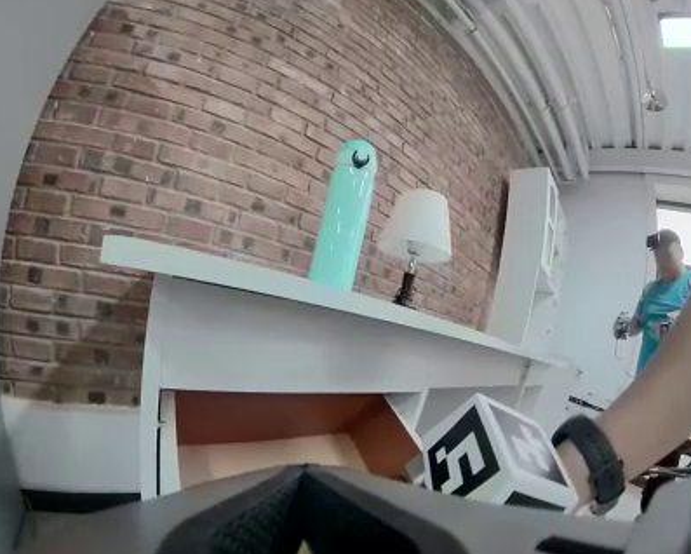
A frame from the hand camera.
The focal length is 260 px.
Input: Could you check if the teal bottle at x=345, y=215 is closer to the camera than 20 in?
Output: yes
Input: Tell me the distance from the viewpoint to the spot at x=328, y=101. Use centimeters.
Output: approx. 84.1 cm
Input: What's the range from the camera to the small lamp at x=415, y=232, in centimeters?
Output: approx. 68.2 cm
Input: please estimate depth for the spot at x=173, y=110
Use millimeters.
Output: approx. 550 mm
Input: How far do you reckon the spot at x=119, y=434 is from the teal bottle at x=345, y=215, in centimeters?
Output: approx. 76.4 cm
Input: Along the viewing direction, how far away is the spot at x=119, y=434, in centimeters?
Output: approx. 44.7 cm
